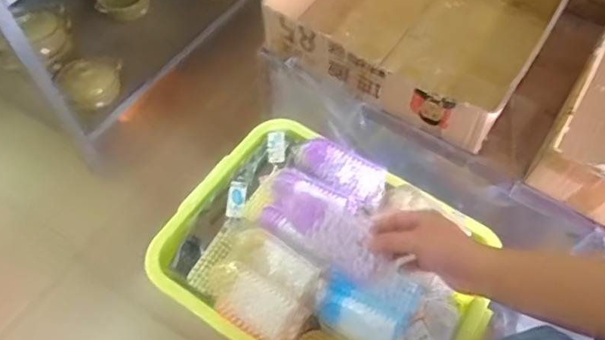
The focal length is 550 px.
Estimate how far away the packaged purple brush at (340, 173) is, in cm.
87.1
